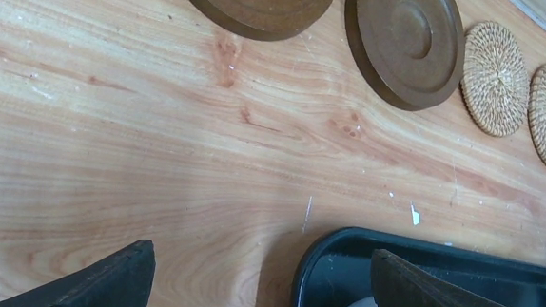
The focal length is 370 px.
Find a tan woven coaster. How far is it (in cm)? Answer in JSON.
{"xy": [495, 81], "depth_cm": 30.5}
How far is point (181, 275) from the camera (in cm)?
18.1
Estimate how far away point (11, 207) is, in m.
0.148
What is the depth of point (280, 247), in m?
0.208
